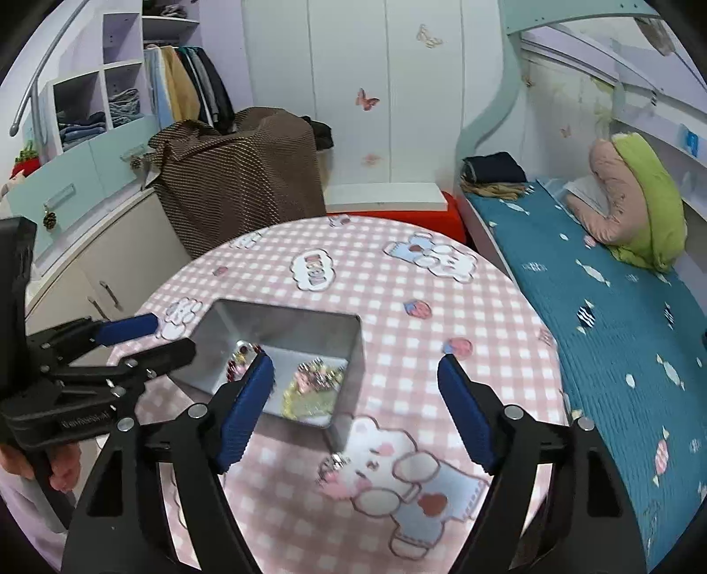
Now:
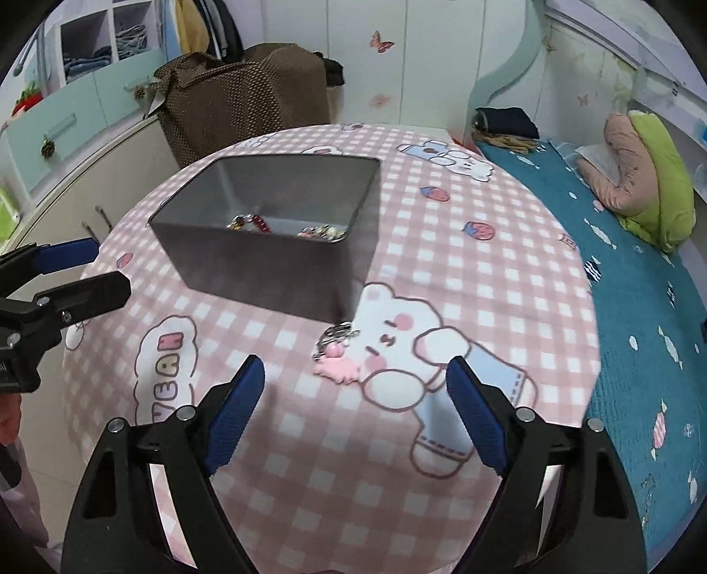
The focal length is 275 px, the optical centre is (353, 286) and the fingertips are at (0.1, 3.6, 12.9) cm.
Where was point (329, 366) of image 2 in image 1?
[328, 490]
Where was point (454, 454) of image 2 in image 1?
[422, 543]
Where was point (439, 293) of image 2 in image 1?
[416, 422]
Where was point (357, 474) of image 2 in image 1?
[352, 557]
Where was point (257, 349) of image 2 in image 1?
[272, 473]
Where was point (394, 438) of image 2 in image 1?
[377, 534]
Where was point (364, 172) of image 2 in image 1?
[349, 327]
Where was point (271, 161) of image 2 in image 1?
[265, 308]
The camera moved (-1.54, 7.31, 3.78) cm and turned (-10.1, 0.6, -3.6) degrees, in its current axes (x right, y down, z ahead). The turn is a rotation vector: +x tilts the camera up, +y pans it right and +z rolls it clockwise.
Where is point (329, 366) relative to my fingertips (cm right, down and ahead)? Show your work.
In image 1: (328, 490)
Lens distortion: too large to triangulate
Depth by eye ~ 15.0 cm
Right of the camera ~ -1.4 cm
Down from the camera ~ 4.5 cm
Offset = (right, down, depth) - fingertips = (-1.4, 4.5, 15.0) - (0.1, 3.6, 12.9) = (-1.5, 0.9, 2.1) cm
Between the fingers? no
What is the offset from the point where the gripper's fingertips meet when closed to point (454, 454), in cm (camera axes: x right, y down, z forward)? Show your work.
In image 1: (422, 543)
Lens distortion: too large to triangulate
Depth by eye ~ 11.5 cm
Right of the camera ~ 5.2 cm
Down from the camera ~ 8.6 cm
Offset = (right, down, depth) - fingertips = (5.2, 8.6, 11.5) - (0.1, 3.6, 12.9) = (5.1, 5.0, -1.4) cm
Between the fingers? no
